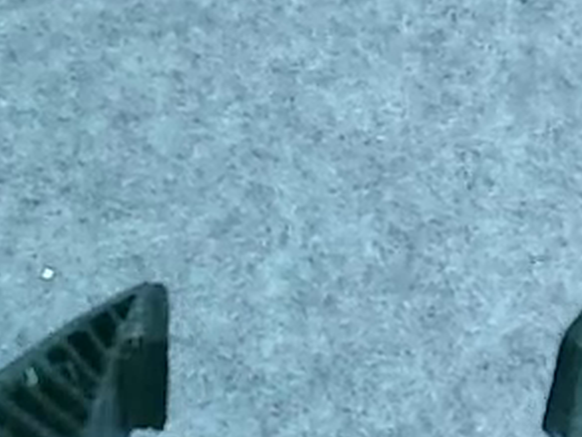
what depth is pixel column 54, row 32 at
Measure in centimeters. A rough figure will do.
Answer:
17 centimeters
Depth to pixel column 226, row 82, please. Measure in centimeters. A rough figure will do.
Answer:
18 centimeters
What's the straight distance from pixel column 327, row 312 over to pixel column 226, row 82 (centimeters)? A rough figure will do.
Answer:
5 centimeters
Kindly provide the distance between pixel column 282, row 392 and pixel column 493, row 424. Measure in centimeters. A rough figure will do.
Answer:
4 centimeters
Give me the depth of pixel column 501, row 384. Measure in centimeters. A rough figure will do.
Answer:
18 centimeters
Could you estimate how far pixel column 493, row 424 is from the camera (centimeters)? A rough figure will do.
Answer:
18 centimeters
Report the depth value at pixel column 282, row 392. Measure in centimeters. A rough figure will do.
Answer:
17 centimeters
